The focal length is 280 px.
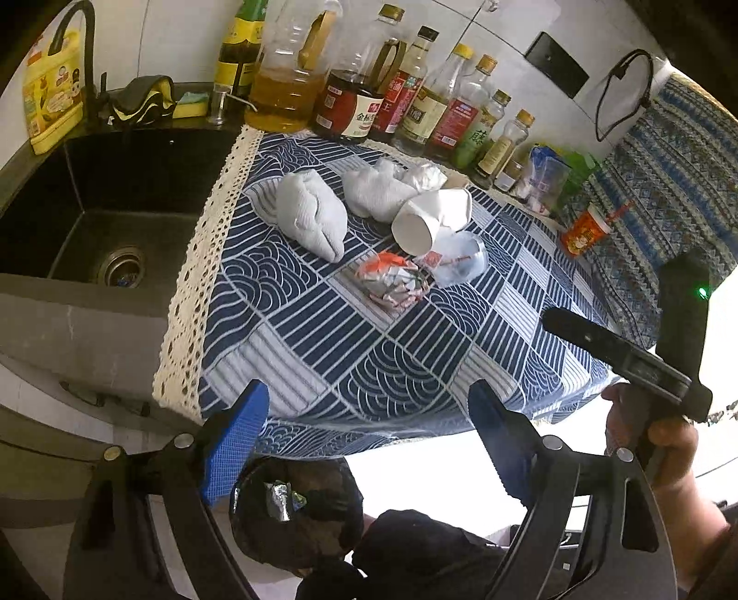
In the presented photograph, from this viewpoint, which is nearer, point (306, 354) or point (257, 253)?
point (306, 354)

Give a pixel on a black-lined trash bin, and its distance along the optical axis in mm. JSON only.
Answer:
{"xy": [295, 513], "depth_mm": 489}

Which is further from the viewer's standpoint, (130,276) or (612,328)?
(612,328)

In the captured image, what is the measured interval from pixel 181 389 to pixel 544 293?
503 mm

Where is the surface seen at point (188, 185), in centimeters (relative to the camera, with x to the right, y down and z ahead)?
(-32.1, -21.7, 39.5)

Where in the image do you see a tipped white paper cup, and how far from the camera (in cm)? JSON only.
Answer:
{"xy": [431, 219], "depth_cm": 27.7}

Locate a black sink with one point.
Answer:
(92, 208)

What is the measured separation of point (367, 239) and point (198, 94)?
419 mm

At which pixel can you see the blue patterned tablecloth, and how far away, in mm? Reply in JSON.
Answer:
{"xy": [323, 333], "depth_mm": 234}

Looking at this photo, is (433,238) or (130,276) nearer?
(433,238)

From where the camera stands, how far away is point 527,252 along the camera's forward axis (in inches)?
18.37

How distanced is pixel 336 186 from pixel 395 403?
0.274 metres

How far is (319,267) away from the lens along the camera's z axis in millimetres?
268

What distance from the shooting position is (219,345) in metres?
0.188

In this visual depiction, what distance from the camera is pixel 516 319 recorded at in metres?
0.346

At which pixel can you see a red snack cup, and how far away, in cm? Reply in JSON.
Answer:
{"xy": [586, 229], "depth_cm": 52.0}

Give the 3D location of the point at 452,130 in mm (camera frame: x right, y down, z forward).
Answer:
(161, -347, 463)

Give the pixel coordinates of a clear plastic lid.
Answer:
(461, 261)

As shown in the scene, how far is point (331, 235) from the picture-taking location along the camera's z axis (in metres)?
0.258

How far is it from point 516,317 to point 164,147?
0.605 metres

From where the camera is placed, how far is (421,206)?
285mm

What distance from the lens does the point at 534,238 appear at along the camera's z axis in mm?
515

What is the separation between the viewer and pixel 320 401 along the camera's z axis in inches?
8.00
